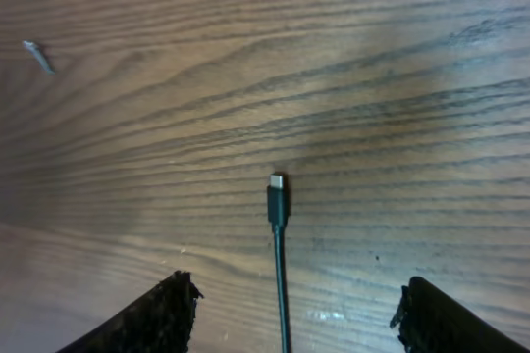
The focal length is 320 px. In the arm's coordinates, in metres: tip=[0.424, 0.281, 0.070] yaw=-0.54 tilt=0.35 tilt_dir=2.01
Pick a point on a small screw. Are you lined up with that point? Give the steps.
Small screw: pixel (29, 45)
Where the gripper would land: (345, 210)
Error right in the image ≈ -0.210 m
Error up in the image ≈ 0.089 m
Image right, in the arm's axes = (cos(yaw), sin(yaw)) = (cos(-0.54), sin(-0.54)) = (0.858, -0.514)
Image up, in the arm's axes = (-sin(yaw), cos(yaw)) = (0.514, 0.858)
Move = error right × image right + error up × image up = -0.210 × (0.858, -0.514) + 0.089 × (0.514, 0.858) = (-0.134, 0.184) m
Goal = tip + move = (0.424, 0.281) + (-0.134, 0.184) = (0.290, 0.465) m
Distance to move = √((-0.134)² + 0.184²) = 0.228 m
Lined up (within 0.02 m)? 0.228 ≥ 0.02, so no
